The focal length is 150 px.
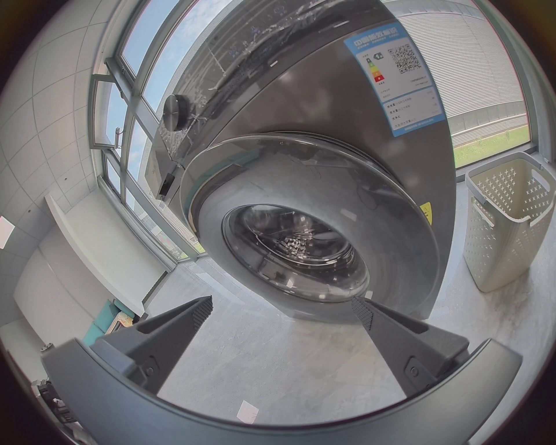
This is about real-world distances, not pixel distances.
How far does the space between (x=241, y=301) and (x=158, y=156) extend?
101.3 centimetres

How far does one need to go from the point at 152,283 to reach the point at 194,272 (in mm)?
1746

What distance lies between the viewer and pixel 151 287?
2.54 m

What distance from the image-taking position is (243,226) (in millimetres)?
360

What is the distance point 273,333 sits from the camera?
25.39 inches

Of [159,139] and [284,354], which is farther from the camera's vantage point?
[284,354]

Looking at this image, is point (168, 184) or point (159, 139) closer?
point (159, 139)

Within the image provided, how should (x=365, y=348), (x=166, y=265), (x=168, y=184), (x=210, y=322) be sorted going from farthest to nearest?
(x=166, y=265) → (x=210, y=322) → (x=365, y=348) → (x=168, y=184)

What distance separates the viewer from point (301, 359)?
47.4cm

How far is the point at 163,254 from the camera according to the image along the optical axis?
2.70m

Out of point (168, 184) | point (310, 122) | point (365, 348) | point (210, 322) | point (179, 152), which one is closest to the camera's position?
point (310, 122)

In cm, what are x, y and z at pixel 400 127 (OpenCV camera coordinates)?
(12.4, -9.6, 11.0)

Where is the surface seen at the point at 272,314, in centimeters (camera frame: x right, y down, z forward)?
(-3.4, 50.9, 74.8)

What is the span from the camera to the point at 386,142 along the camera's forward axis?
127mm

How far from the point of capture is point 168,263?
2.76 m

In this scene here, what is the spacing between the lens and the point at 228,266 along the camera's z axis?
391 millimetres

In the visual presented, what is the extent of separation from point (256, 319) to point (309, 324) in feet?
1.14

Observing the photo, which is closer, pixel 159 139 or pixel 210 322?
pixel 159 139

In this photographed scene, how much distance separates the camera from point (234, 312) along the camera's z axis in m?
0.93

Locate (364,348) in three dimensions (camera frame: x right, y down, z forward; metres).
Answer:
(0.304, 0.446, 0.385)

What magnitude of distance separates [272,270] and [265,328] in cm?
50.9

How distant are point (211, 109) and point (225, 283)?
1.42 m

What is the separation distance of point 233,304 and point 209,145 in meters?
1.09
